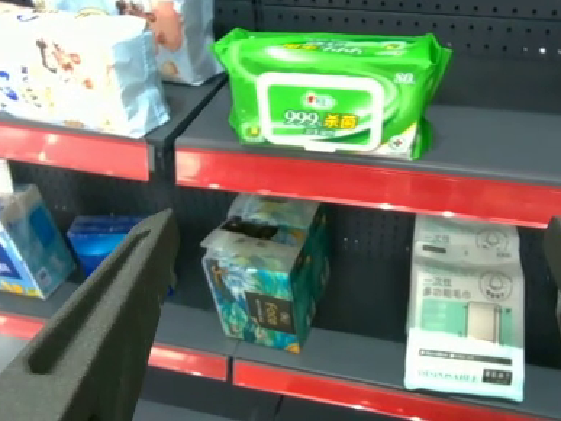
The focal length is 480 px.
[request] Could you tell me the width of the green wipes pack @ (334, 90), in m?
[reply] About 0.106 meters across.
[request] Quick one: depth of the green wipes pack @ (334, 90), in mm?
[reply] Roughly 416 millimeters from the viewpoint.
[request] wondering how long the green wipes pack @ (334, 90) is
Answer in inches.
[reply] Looks like 7.0 inches.
